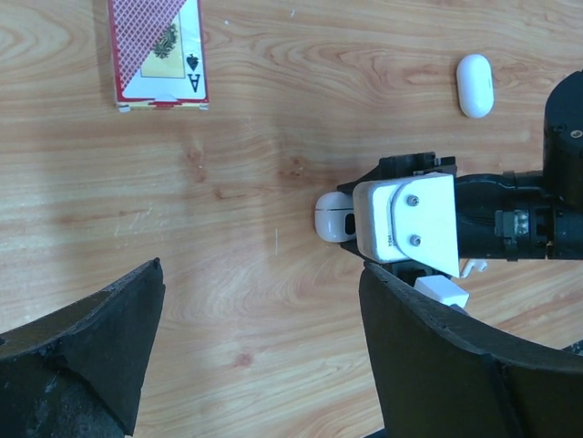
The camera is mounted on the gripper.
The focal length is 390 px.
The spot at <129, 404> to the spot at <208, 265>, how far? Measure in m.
Just about 0.208 metres.
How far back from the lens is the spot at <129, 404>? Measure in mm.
Depth: 109 millimetres.
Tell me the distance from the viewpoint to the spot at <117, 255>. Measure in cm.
About 28.1 centimetres from the camera.
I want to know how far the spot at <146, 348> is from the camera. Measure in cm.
Maybe 12.5 centimetres.
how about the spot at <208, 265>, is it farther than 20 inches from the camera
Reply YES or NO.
NO
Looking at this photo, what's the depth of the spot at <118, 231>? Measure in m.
0.281 metres from the camera.
